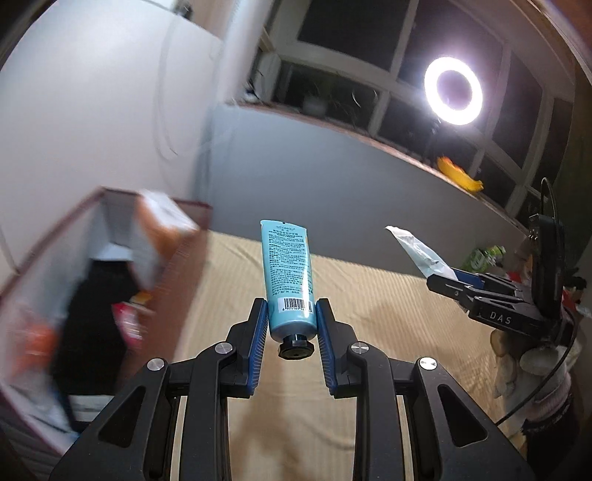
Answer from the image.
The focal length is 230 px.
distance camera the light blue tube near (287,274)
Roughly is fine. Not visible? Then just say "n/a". approx. 13 centimetres
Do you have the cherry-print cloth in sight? nope
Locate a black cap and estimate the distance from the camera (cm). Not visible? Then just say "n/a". (296,346), 11 centimetres
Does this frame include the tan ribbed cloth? yep
